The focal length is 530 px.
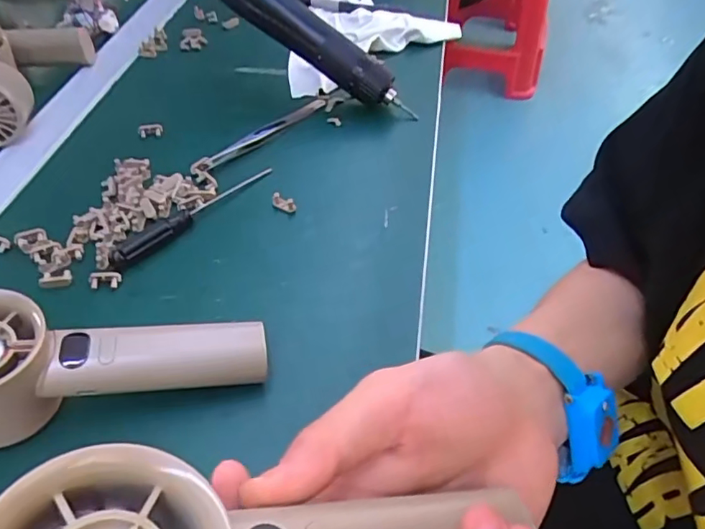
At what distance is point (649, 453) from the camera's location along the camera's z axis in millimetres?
333

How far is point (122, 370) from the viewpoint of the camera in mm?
253

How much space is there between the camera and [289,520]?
0.500 feet

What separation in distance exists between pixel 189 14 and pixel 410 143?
1.030 feet

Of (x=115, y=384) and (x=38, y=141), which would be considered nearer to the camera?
(x=115, y=384)

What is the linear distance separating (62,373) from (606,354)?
0.27 m

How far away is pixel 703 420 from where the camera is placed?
241mm

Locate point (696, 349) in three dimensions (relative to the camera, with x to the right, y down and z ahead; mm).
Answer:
(152, 38, 242)

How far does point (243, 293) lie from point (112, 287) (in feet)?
0.27

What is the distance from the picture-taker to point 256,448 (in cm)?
28.9

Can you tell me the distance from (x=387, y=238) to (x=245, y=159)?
131 millimetres

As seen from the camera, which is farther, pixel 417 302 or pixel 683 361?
pixel 417 302

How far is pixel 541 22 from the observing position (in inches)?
61.59

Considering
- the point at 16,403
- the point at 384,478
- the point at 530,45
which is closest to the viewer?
the point at 384,478

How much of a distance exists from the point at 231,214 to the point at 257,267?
0.170 ft

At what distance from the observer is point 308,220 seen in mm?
371

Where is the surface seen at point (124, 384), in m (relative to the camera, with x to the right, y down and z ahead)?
(-0.112, 0.059, 0.256)

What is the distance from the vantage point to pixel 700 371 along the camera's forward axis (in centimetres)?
24.0

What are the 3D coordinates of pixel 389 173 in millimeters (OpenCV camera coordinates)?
(29, -71, 418)

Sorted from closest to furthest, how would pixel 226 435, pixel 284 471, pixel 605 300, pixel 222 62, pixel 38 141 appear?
pixel 284 471
pixel 226 435
pixel 605 300
pixel 38 141
pixel 222 62

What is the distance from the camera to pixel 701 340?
24.0cm

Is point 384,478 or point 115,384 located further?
point 115,384

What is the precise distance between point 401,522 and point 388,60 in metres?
0.44
